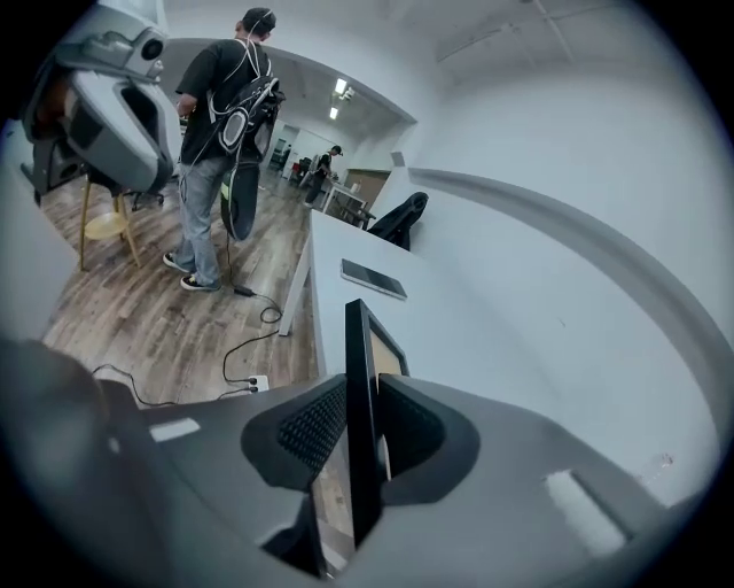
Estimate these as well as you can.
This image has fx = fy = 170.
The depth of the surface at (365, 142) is 4.53 m.
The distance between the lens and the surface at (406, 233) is 1.65 m.
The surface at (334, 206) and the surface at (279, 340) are 4.82 m apart.
